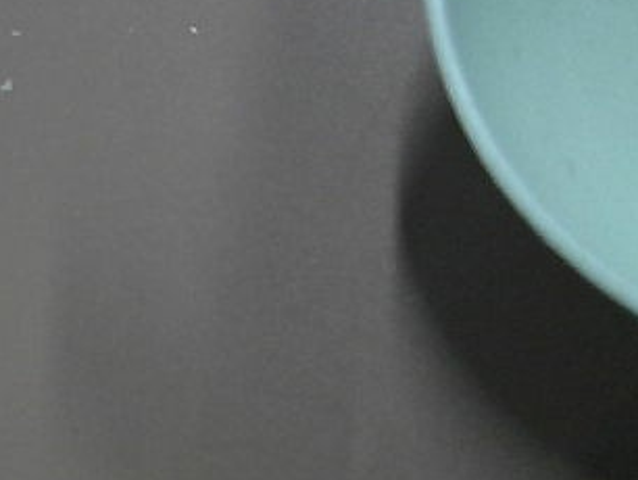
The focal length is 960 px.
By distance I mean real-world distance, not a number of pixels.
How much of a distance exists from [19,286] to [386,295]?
3.27 inches

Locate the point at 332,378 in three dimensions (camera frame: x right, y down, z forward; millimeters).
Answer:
(3, 29, 200)

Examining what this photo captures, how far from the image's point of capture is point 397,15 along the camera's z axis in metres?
0.209

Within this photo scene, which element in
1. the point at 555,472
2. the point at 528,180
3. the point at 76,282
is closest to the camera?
the point at 528,180

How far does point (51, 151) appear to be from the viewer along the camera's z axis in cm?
21.8

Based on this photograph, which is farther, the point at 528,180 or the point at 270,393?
the point at 270,393

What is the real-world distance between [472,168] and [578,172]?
0.034m

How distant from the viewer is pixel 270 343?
0.203m

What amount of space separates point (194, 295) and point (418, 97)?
0.063 m

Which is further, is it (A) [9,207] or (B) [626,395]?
(A) [9,207]

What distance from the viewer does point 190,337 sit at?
0.206 metres

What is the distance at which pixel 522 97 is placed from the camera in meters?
0.165

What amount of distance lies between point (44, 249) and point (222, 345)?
1.87 inches

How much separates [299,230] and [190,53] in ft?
0.157

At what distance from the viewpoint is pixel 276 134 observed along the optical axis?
20.9cm

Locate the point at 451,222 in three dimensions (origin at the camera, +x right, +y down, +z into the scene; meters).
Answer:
(0.026, -0.004, 0.201)

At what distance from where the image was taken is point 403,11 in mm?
208

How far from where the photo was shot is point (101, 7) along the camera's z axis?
0.221 meters

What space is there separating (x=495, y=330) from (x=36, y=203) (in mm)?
105

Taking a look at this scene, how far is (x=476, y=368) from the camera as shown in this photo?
0.196 meters

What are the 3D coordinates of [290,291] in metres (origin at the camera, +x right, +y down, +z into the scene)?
(-0.006, 0.011, 0.204)

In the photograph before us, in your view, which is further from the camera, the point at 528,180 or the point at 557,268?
the point at 557,268

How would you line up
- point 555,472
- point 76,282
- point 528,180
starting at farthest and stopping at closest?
point 76,282 > point 555,472 > point 528,180
